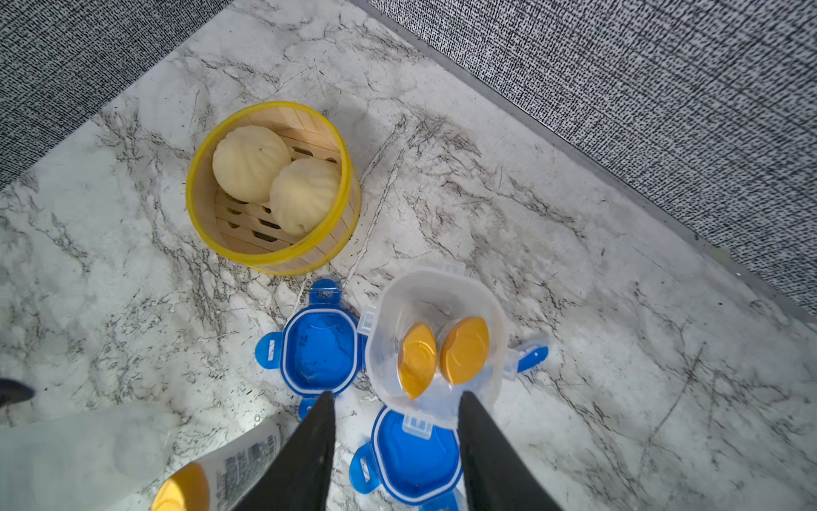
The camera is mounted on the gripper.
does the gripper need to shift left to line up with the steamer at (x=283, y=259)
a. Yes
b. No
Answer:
a
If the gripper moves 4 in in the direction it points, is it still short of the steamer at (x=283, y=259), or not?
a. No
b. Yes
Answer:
b
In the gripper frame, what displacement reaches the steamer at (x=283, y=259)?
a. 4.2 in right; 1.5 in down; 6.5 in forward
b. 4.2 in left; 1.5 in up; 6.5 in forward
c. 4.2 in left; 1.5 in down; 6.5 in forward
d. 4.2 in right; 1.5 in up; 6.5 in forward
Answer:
c
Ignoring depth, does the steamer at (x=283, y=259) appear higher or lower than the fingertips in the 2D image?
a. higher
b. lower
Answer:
a
